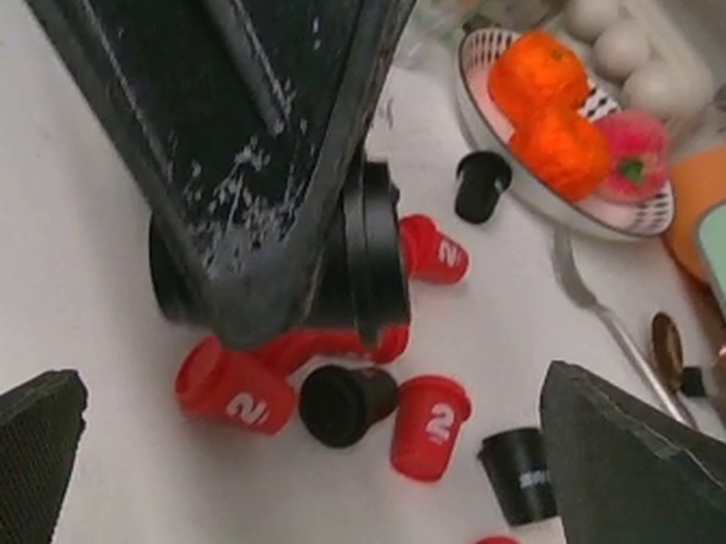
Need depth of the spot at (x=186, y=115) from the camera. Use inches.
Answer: Roughly 4.6 in
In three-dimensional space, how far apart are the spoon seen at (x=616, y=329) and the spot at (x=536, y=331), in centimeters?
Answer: Roughly 7.5 cm
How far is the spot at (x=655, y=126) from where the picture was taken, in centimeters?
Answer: Roughly 63.5 cm
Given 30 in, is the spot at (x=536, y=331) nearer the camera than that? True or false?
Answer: True
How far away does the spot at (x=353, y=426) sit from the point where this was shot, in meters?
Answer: Roughly 0.361 m
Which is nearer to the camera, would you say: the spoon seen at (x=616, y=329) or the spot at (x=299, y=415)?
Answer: The spot at (x=299, y=415)
